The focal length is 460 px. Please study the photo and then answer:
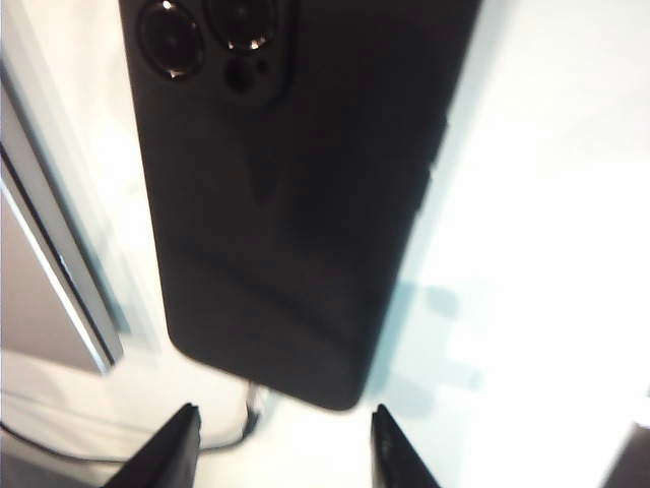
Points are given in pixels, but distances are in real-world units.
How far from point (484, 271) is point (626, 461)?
0.292 feet

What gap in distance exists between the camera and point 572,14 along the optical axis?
0.281ft

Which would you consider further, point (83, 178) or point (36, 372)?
point (36, 372)

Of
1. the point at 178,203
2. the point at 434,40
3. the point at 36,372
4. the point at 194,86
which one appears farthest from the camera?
the point at 36,372

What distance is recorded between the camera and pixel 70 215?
170mm

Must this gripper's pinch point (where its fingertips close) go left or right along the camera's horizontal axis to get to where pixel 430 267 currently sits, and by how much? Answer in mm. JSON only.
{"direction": "right", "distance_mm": 37}

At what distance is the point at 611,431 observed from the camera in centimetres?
14.6

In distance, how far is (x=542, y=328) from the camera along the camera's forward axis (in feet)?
0.432

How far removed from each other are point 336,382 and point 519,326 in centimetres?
6.6

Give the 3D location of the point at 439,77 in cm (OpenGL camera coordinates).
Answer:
(2.1, 3.3, -9.2)

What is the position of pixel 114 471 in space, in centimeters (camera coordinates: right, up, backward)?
(-15.3, -16.2, -32.8)

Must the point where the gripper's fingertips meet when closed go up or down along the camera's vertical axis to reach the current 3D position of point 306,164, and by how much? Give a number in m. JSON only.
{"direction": "up", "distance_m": 0.057}

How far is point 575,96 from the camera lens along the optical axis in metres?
0.094

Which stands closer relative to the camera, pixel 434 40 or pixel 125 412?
pixel 434 40

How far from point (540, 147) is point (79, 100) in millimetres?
130

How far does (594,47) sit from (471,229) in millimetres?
48

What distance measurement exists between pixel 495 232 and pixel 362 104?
48 mm

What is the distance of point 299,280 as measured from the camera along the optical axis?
0.141m

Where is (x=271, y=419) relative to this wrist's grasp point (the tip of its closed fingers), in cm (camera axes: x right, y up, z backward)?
(-1.9, -4.5, -12.0)

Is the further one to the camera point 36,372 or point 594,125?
point 36,372

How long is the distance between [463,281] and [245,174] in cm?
6.7

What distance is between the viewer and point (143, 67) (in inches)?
4.42

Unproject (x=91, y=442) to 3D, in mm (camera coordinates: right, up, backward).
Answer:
(-167, -140, -325)

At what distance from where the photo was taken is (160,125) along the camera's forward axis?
121 millimetres

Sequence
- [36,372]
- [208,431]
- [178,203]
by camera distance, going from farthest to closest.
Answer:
[36,372] → [208,431] → [178,203]

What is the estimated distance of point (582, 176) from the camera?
103mm

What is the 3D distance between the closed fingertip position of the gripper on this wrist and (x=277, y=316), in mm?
61
